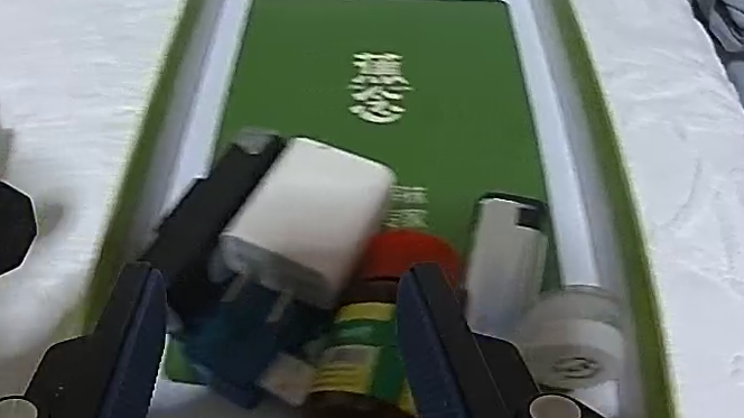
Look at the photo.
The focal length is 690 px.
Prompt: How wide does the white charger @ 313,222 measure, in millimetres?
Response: 34mm wide.

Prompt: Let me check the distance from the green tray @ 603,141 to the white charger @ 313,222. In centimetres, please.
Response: Estimated: 9.8cm.

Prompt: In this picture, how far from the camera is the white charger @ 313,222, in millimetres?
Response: The white charger @ 313,222 sits about 178mm away.

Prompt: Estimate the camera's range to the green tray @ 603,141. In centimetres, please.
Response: 20.0cm or so.

